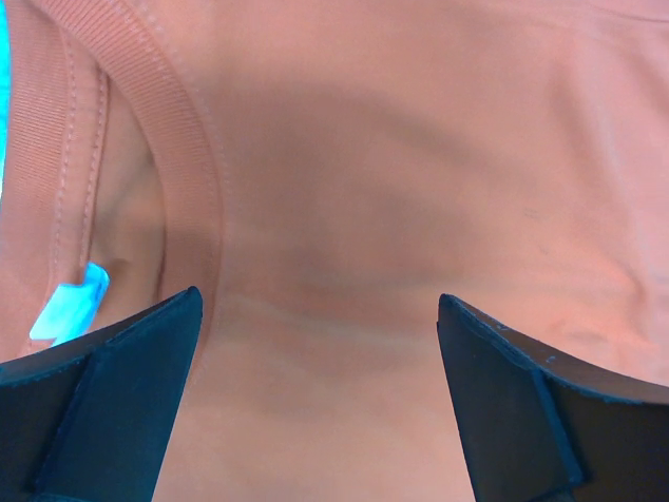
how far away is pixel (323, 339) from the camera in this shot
7.6 inches
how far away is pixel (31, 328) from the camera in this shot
6.0 inches
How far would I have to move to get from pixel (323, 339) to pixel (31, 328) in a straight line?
4.6 inches
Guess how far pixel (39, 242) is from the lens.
5.7 inches
